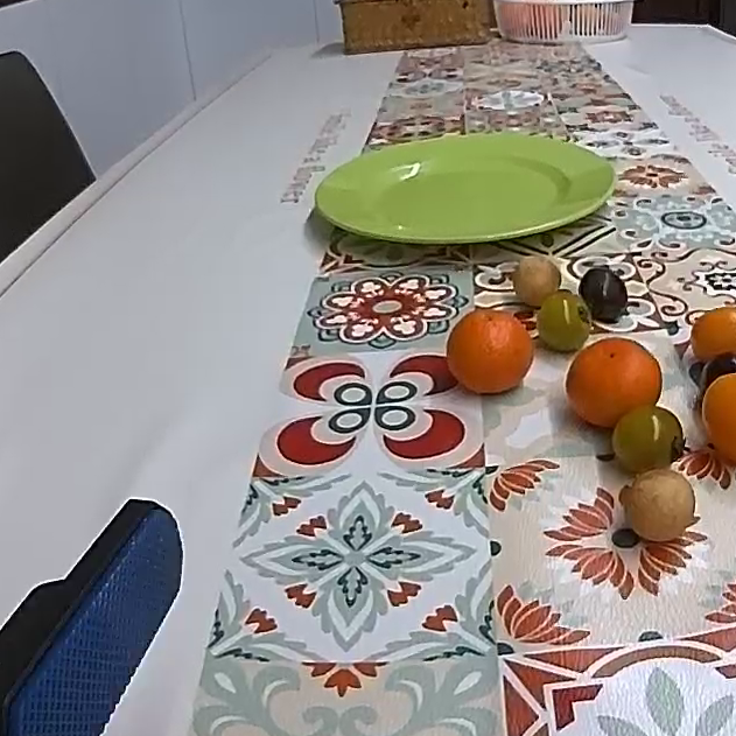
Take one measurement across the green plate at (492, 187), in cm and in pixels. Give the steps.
Physical size ~ 21.8 cm
Edge pixels: (314, 197), (613, 180)
Size in pixels = sqrt((613 - 314)**2 + (197 - 180)**2) = 299 px
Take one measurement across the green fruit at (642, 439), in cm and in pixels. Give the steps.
Physical size ~ 2.7 cm
Edge pixels: (613, 446), (681, 430)
Size in pixels = sqrt((681 - 613)**2 + (446 - 430)**2) = 70 px
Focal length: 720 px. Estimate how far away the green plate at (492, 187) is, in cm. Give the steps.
Distance = focal length * physical size / size in pixels = 720 * 21.8 / 299 = 52.5 cm
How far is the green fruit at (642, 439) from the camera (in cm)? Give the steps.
Distance = focal length * physical size / size in pixels = 720 * 2.7 / 70 = 27.8 cm
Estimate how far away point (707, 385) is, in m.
0.302
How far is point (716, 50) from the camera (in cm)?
105.6
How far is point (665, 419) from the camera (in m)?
0.272
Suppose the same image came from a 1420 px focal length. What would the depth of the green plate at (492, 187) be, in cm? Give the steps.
Distance = focal length * physical size / size in pixels = 1420 * 21.8 / 299 = 103.5 cm
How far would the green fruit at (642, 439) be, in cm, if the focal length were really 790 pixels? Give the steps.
Distance = focal length * physical size / size in pixels = 790 * 2.7 / 70 = 30.5 cm
